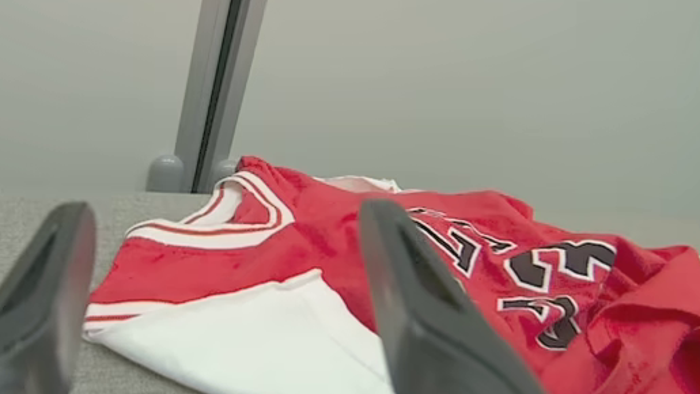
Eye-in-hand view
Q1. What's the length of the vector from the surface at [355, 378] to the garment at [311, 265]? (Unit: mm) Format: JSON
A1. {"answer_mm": 72}

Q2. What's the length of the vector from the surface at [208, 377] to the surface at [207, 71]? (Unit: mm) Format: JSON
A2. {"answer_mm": 504}

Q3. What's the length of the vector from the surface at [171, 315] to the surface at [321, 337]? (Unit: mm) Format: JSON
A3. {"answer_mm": 63}

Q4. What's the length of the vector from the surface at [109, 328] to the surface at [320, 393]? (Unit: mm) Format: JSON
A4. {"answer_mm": 88}

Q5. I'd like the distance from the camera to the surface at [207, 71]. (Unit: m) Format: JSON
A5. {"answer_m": 0.702}

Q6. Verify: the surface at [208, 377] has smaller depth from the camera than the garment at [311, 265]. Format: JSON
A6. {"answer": true}

